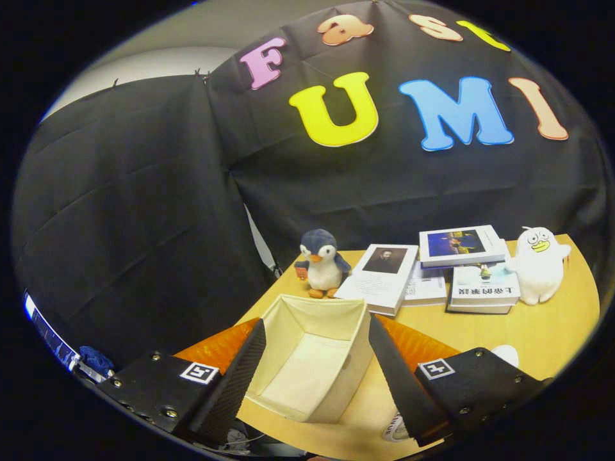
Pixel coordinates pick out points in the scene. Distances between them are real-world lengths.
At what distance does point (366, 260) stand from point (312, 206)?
414 mm

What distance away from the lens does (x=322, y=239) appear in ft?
1.823

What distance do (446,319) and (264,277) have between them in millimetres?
1007

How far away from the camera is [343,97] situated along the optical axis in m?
0.632

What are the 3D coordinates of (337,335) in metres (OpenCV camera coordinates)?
(0.065, 0.273, 0.416)

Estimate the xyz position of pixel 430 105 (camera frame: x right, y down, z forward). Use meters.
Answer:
(0.410, -0.496, 0.498)

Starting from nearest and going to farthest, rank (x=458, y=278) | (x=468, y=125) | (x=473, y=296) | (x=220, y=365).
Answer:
(x=220, y=365), (x=473, y=296), (x=458, y=278), (x=468, y=125)

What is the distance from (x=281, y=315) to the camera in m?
0.421

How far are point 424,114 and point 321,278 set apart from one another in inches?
28.24

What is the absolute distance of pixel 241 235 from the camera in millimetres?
1080

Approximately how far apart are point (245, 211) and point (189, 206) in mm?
341

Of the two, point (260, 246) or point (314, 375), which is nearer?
point (314, 375)

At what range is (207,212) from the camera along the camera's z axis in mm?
903

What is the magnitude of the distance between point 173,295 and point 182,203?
1.501ft

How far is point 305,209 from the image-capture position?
96.2 centimetres

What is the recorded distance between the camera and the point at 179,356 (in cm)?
7.6

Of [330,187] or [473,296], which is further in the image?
[330,187]

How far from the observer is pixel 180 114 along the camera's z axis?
2.360 ft

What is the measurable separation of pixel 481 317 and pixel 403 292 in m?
0.222

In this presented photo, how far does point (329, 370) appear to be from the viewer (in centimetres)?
35.3

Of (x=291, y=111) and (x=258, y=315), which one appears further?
(x=291, y=111)

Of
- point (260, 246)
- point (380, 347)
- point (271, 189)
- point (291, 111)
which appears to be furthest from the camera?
point (260, 246)

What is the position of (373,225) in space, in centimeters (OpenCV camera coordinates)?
(26.8, -2.7, 83.2)
